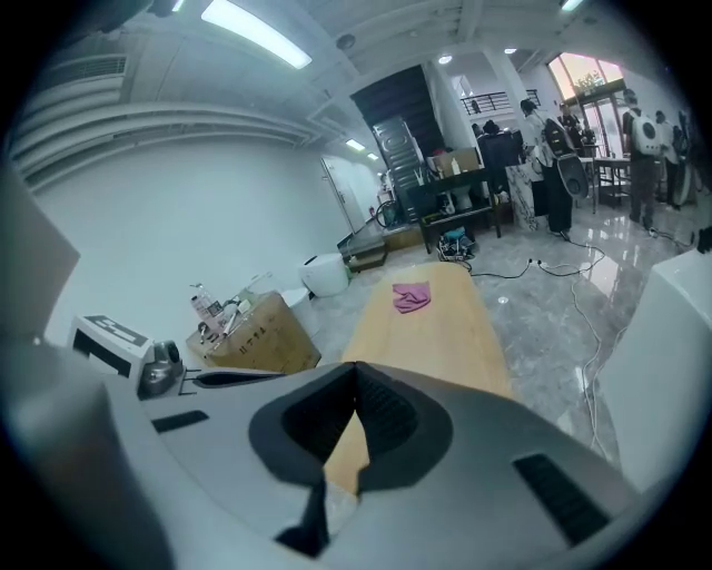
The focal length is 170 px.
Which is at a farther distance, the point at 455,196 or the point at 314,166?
the point at 314,166

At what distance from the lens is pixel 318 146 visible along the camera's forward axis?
3.35 meters

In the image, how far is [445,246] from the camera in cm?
172.7

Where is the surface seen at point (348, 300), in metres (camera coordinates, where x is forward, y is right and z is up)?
(1.955, -0.053, -0.159)

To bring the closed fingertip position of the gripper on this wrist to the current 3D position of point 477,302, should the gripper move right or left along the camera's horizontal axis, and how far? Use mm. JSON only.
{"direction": "right", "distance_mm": 446}

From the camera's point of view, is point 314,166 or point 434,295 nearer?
point 434,295

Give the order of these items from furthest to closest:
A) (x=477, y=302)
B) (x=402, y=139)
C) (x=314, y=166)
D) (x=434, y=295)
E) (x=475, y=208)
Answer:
1. (x=314, y=166)
2. (x=402, y=139)
3. (x=475, y=208)
4. (x=434, y=295)
5. (x=477, y=302)

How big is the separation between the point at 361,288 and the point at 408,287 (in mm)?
1318

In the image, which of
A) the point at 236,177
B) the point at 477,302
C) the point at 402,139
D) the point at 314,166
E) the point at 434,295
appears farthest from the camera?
the point at 314,166

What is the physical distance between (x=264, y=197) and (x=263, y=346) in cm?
199.0

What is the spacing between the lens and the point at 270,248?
193.5 cm

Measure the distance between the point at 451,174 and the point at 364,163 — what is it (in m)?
5.48

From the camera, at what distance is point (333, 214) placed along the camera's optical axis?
340.5 centimetres

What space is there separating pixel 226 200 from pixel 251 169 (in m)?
0.69

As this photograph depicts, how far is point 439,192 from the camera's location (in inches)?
64.16

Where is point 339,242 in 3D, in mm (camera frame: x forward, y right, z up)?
(3418, -277, 916)

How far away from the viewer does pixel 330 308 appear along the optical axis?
195.4cm

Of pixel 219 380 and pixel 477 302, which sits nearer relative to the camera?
pixel 219 380

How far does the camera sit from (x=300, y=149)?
2.77 m

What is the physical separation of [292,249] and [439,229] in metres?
2.09

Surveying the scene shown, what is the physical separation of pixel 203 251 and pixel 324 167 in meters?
3.33

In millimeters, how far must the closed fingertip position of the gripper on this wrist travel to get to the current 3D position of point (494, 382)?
411

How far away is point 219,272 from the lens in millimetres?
1370

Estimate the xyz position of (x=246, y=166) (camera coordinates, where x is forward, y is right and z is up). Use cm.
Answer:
(172.2, -140.1, 157.6)

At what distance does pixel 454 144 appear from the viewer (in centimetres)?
227.0

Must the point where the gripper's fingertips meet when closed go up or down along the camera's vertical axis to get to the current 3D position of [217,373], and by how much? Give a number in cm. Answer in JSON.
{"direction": "down", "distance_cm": 3.4}

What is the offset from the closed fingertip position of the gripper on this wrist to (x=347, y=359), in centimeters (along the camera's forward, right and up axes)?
(45.3, -1.2, -19.9)
